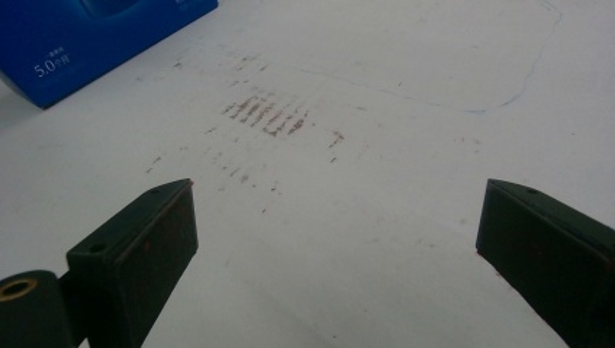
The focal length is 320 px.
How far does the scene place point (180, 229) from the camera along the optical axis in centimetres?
8.2

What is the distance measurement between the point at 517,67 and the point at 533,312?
0.182 metres

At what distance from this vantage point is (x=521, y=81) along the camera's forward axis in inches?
8.61

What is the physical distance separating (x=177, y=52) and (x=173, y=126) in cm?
13.1

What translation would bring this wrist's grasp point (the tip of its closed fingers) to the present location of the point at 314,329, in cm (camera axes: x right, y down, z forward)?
(-0.6, 6.0, 2.2)

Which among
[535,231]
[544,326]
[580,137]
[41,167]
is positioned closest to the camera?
[535,231]

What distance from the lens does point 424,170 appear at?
182 mm

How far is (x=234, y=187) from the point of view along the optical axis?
7.76 inches

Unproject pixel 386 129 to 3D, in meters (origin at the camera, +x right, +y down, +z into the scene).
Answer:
(0.053, -0.029, 0.209)

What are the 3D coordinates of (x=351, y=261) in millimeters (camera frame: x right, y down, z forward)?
(22, 43, 153)

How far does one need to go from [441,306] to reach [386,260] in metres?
0.030

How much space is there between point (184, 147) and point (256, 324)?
142 millimetres

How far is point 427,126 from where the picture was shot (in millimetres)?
205

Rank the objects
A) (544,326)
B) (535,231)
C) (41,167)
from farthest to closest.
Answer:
(41,167) > (544,326) > (535,231)

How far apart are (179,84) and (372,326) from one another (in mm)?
261

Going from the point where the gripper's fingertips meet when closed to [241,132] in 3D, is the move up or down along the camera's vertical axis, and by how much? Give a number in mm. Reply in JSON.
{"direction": "up", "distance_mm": 37}

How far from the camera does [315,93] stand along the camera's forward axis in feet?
0.815

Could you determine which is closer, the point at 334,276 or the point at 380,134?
the point at 334,276

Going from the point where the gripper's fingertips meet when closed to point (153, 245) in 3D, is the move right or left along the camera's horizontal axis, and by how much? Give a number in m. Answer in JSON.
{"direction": "left", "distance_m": 0.043}

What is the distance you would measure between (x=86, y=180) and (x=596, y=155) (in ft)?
1.051

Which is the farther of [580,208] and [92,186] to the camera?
[92,186]

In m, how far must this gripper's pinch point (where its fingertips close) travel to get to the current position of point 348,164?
0.085

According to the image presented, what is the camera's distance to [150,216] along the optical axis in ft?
0.230

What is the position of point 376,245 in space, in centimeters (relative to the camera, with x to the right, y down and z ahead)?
(3.4, 3.6, 15.6)

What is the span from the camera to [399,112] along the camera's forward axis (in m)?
0.218

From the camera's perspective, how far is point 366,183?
0.183 m

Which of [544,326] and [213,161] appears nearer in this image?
[544,326]
